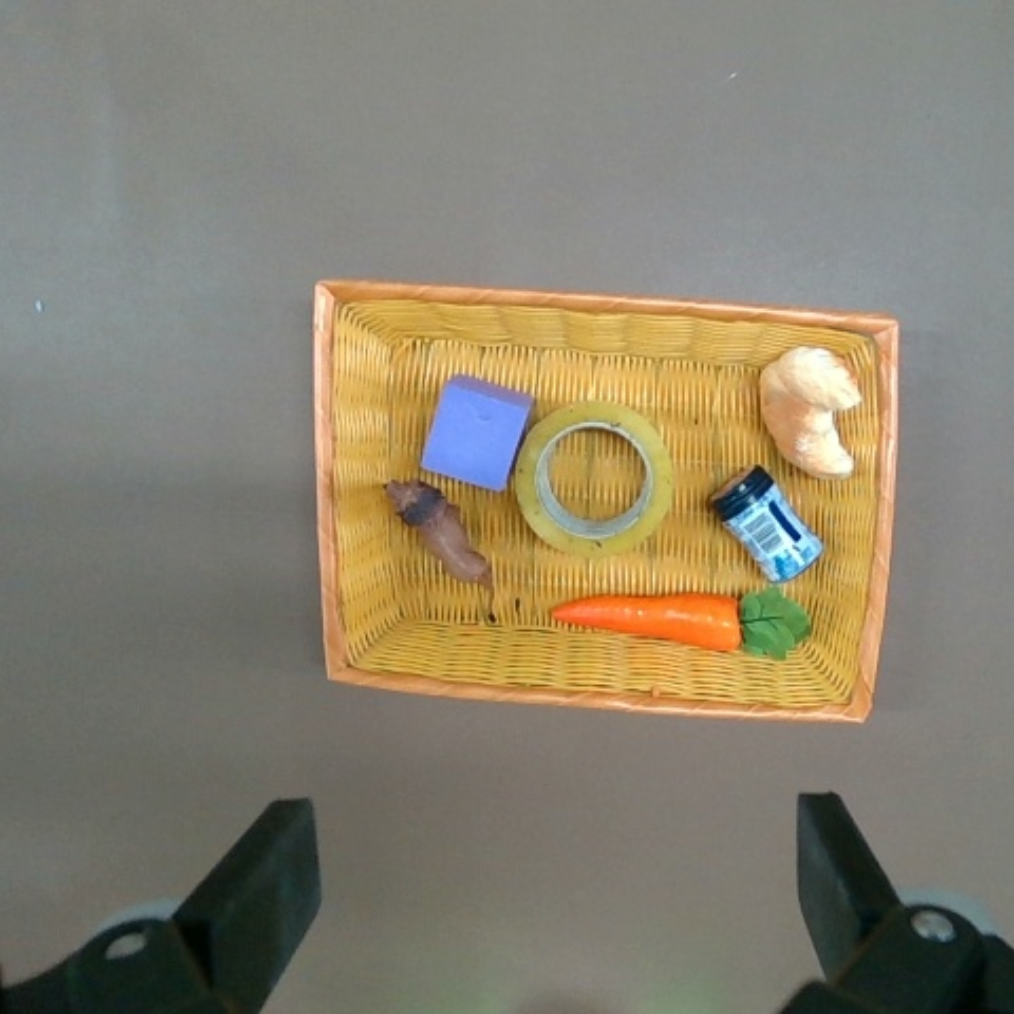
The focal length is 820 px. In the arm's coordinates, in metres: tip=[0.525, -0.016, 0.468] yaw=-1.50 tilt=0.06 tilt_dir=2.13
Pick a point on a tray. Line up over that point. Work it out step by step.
Tray: pixel (609, 303)
Spot straight below the gripper: (626, 500)
Error right in the picture ≈ -0.008 m
Error up in the picture ≈ 0.140 m
Picture right, in the arm's axes = (cos(yaw), sin(yaw)) = (cos(-1.50), sin(-1.50)) = (0.071, -0.997)
Picture up, in the arm's axes = (-sin(yaw), cos(yaw)) = (0.997, 0.071)
Move = error right * picture right + error up * picture up = -0.008 * (0.071, -0.997) + 0.140 * (0.997, 0.071) = (0.139, 0.018) m
New position = tip + move = (0.525, -0.016) + (0.139, 0.018) = (0.664, 0.002) m
Length of the move = sqrt(0.139^2 + 0.018^2) = 0.140 m
Already lined up (within 0.02 m)? 0.140 >= 0.02, so no
